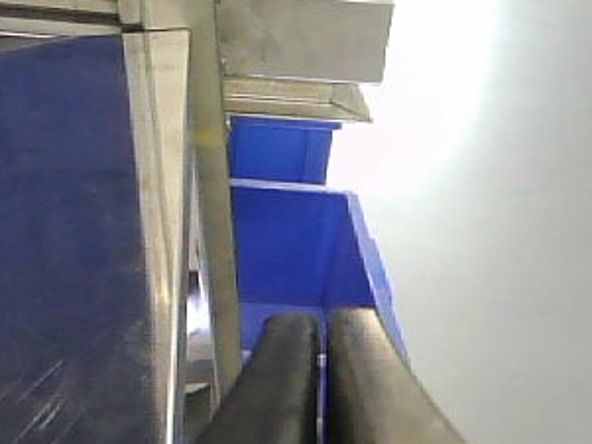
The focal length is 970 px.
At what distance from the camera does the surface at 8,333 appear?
Looks like 0.38 m.
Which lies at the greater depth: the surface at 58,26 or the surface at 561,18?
The more distant is the surface at 561,18.
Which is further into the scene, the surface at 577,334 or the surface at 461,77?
Looks like the surface at 461,77.
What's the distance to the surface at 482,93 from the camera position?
About 2.37 m.
